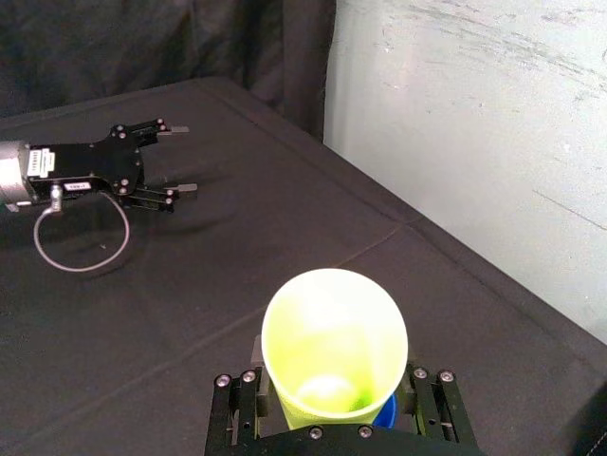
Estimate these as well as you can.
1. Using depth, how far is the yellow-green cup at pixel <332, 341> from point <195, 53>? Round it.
~74 cm.
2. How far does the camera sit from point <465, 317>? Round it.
~38 cm.
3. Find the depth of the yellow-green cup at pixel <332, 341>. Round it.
~18 cm.
